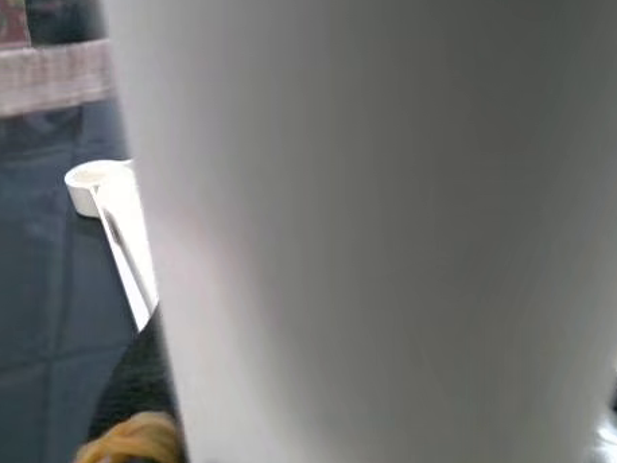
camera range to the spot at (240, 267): 6 cm
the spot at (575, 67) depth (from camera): 5 cm
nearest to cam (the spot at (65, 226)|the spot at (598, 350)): the spot at (598, 350)
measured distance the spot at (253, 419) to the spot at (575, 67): 5 cm
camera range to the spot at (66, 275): 46 cm
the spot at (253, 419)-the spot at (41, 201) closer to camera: the spot at (253, 419)
